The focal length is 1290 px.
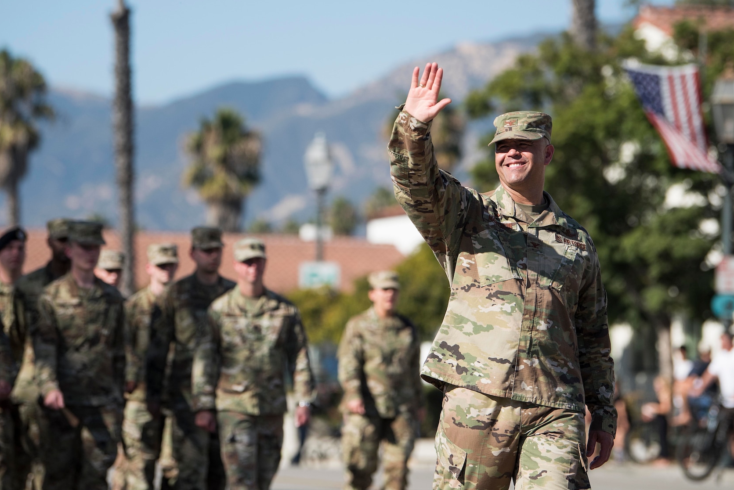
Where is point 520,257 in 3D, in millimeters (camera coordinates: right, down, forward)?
(691, 58, 5792)

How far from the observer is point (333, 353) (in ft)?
134

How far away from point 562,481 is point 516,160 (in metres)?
1.45

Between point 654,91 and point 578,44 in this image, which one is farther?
point 578,44

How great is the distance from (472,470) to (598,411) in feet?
2.61

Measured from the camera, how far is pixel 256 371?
373 inches

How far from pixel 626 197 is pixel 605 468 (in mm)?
5191

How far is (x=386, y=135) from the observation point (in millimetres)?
67591

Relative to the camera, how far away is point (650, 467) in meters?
20.1

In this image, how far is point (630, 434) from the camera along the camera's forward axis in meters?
21.9

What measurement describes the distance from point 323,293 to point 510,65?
9921mm

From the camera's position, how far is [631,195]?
23316 mm

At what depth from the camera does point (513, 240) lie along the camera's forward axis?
5831mm

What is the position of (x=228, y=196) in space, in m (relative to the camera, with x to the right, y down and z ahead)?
(-6.28, -2.18, 58.36)

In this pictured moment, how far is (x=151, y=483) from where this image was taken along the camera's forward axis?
1058 centimetres

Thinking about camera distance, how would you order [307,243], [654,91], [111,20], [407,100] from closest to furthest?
[407,100]
[654,91]
[111,20]
[307,243]

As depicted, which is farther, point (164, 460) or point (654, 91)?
point (654, 91)

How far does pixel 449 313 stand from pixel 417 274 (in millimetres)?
24157

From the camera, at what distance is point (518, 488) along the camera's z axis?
5.64 meters

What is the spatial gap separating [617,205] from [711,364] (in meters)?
4.91

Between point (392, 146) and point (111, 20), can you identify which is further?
point (111, 20)

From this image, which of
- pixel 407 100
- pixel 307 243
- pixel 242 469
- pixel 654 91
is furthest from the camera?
pixel 307 243

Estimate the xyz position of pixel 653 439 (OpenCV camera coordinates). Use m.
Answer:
(4.79, 3.25, 21.49)
